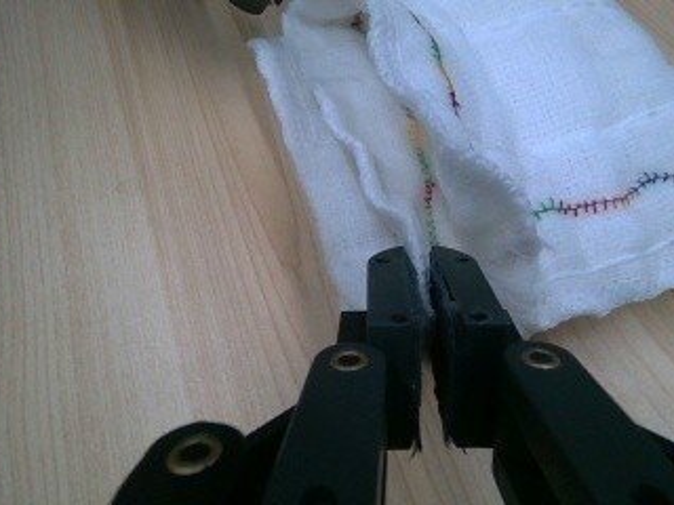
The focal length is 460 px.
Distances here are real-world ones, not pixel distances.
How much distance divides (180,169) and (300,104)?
5.0 cm

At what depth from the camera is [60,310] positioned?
143 millimetres

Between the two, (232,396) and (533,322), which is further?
(232,396)

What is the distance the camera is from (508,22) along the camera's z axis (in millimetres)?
143

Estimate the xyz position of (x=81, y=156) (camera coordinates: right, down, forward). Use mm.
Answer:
(-90, -34, 170)

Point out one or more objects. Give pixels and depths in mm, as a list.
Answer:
- cloth [586, 127]: 130 mm

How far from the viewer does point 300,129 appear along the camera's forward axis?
5.77 inches

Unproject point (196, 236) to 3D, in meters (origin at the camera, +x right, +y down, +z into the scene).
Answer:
(-0.045, -0.005, 0.153)

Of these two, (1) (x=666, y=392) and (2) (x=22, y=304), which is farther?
(2) (x=22, y=304)

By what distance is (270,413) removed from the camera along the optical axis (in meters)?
0.12

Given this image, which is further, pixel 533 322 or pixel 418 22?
pixel 418 22

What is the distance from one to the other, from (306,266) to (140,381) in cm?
5.6

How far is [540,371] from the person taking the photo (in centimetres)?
6.2

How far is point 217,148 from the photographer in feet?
0.56

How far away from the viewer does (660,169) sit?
124 millimetres

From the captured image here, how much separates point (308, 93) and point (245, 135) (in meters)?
0.04

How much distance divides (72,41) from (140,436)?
167mm

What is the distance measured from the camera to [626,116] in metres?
0.13
